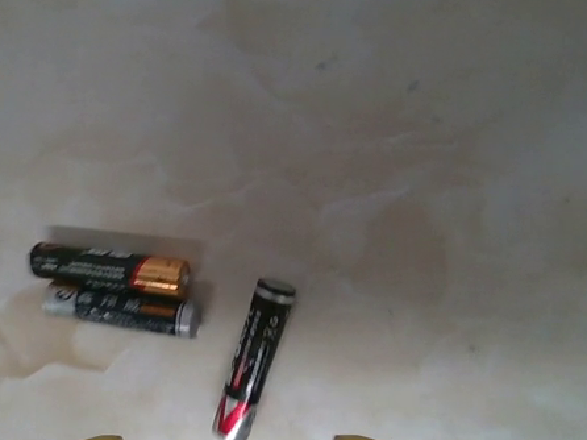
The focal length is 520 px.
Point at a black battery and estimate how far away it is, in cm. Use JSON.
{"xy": [133, 311], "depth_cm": 13.4}
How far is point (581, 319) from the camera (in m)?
0.118
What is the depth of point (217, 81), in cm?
13.0
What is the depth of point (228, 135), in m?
0.131
